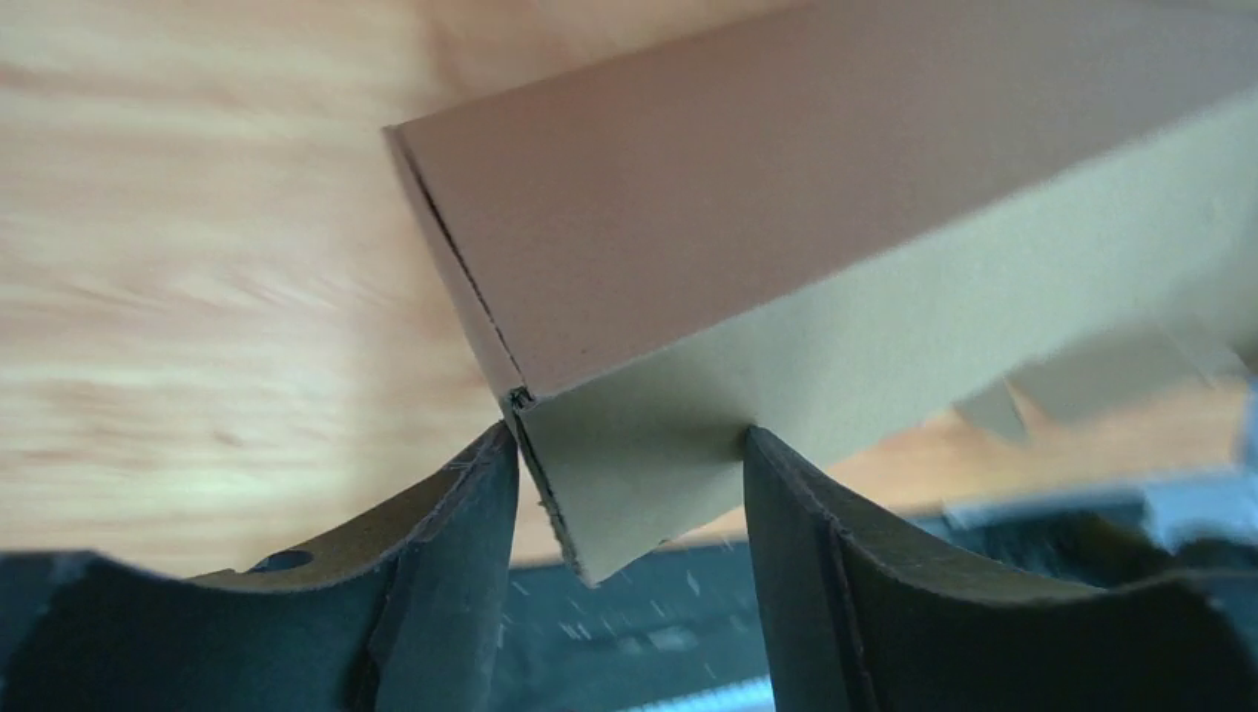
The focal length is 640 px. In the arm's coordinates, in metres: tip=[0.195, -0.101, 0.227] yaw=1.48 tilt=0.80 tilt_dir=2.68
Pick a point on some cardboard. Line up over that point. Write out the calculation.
Cardboard: at (806, 215)
Spot straight below the gripper: (634, 436)
Error right in the picture ≈ 0.031 m
Error up in the picture ≈ 0.051 m
Picture right, in the arm's axes = (cos(yaw), sin(yaw)) = (cos(1.48), sin(1.48)) = (0.091, 0.996)
Picture up, in the arm's axes = (-sin(yaw), cos(yaw)) = (-0.996, 0.091)
Move = error right × picture right + error up × picture up = 0.031 × (0.091, 0.996) + 0.051 × (-0.996, 0.091) = (-0.048, 0.036) m
Goal = tip + move = (0.195, -0.101) + (-0.048, 0.036) = (0.147, -0.065) m
Distance to move = √((-0.048)² + 0.036²) = 0.060 m
Lined up to begin with (within 0.02 m)? 0.060 ≥ 0.02, so no
